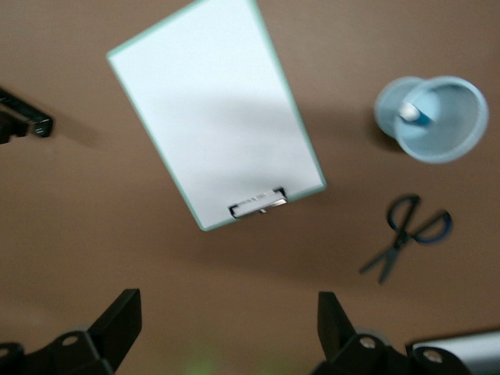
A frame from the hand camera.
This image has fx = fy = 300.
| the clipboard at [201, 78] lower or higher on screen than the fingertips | higher |
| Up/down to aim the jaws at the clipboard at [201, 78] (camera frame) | up |
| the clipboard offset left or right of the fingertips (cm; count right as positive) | -5.8 |
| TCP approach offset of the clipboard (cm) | 29.2 |
